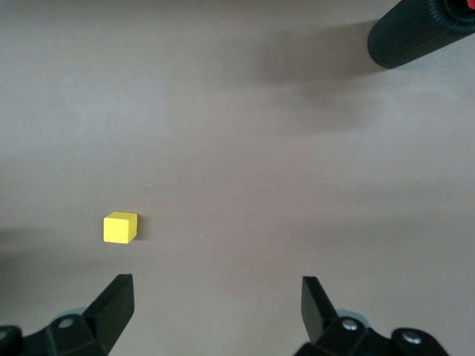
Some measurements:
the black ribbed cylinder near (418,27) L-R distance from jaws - Right 10.1 inches
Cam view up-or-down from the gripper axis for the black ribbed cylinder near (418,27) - Up
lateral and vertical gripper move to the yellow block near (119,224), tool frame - Left 8.5 inches, down 2.8 inches
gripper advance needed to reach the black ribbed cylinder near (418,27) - 9.8 inches
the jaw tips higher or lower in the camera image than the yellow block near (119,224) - Lower
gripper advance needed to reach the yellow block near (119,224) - 15.1 inches
